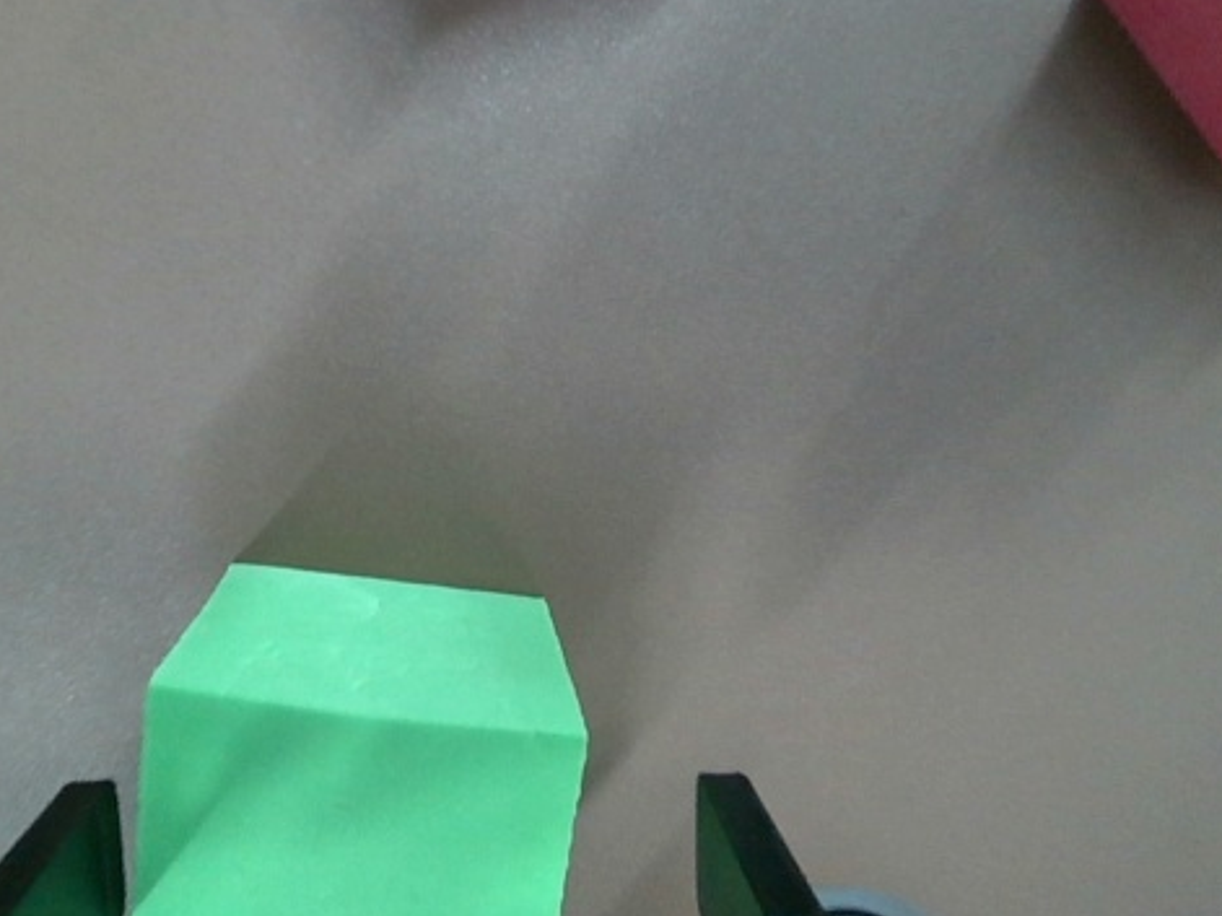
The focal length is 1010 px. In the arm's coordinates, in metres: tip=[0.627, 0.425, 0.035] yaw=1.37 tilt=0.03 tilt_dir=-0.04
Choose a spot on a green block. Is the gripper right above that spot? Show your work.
Green block: at (361, 764)
Where the gripper would land: (409, 797)
Error right in the image ≈ -0.006 m
Error up in the image ≈ 0.017 m
Image right, in the arm's axes = (cos(yaw), sin(yaw)) = (cos(1.37), sin(1.37)) = (0.199, 0.980)
Image up, in the arm's axes = (-sin(yaw), cos(yaw)) = (-0.980, 0.199)
Move = error right × image right + error up × image up = -0.006 × (0.199, 0.980) + 0.017 × (-0.980, 0.199) = (-0.018, -0.002) m
New position = tip + move = (0.627, 0.425) + (-0.018, -0.002) = (0.609, 0.423) m
Distance to move = √((-0.018)² + (-0.002)²) = 0.018 m
Lined up (within 0.02 m)? 0.018 < 0.02, so yes
